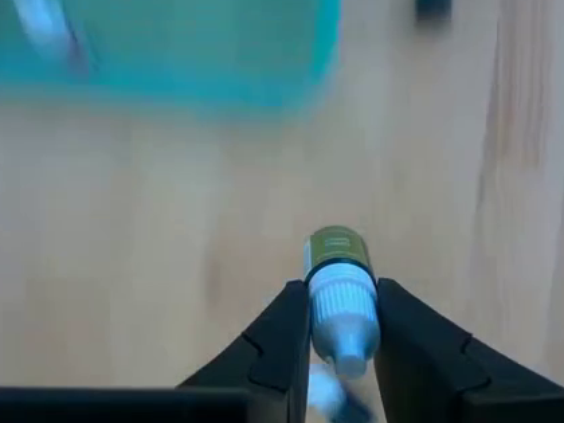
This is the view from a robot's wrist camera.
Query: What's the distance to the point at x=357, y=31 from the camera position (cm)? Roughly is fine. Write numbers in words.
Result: twenty-five centimetres
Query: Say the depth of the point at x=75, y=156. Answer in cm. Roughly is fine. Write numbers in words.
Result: twenty-four centimetres
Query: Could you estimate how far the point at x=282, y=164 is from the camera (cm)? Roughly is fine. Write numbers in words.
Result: twenty-four centimetres
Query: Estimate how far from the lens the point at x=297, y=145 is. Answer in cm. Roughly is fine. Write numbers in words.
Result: twenty-four centimetres
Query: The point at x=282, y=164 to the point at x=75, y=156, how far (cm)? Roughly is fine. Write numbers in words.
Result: eleven centimetres
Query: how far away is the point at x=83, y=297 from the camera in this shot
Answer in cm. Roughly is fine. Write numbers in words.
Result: twenty-three centimetres
